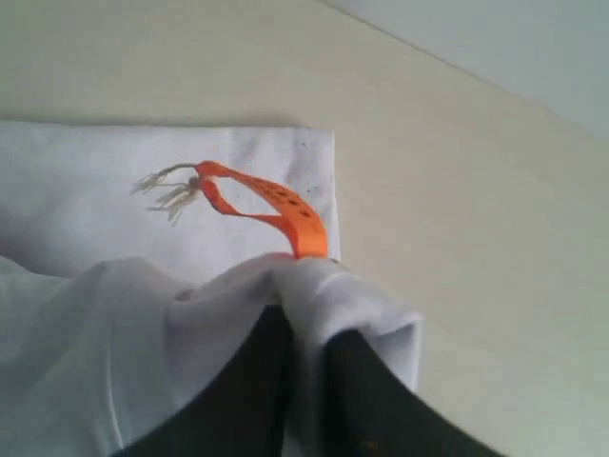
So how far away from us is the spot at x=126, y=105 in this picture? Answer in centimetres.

25.0

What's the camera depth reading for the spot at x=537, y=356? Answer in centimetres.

25.9

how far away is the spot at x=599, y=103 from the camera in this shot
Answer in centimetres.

28.3

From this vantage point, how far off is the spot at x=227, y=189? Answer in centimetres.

25.0

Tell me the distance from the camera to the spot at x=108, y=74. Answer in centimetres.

25.3

